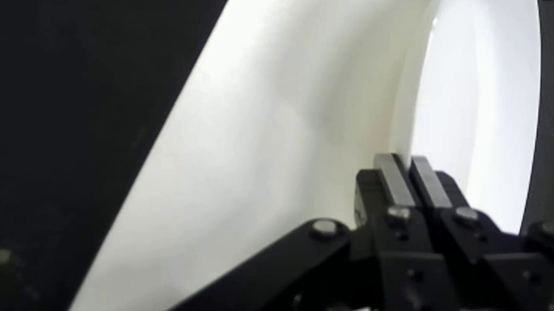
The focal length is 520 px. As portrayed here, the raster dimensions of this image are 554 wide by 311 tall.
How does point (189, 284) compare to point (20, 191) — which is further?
point (189, 284)

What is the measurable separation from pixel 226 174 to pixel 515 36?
7.34 inches

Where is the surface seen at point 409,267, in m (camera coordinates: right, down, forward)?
(0.025, 0.021, 0.099)

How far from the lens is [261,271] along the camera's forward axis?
105 millimetres

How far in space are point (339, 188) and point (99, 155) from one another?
0.097 m

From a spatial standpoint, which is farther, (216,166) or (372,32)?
(372,32)

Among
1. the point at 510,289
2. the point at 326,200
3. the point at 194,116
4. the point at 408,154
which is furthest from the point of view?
the point at 326,200

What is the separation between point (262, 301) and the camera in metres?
0.096

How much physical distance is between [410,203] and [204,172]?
5.6 cm

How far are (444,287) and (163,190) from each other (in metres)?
0.075

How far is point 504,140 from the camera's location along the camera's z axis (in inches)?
10.91

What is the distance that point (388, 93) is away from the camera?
21.3 cm

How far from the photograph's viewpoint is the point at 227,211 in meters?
0.155

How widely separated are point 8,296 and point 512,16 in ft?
0.805

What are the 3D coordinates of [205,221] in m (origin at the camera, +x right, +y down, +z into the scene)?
(-0.020, 0.018, 0.149)

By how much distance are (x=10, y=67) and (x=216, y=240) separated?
72 mm

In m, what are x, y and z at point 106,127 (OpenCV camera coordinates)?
(-0.039, -0.007, 0.123)

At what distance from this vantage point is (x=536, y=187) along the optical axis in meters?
2.688

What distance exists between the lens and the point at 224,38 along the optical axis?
0.146 m

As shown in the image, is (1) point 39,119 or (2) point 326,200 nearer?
(1) point 39,119

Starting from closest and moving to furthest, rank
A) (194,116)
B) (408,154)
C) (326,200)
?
(194,116), (408,154), (326,200)

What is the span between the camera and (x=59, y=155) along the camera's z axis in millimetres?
116

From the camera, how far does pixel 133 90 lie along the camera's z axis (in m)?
0.127
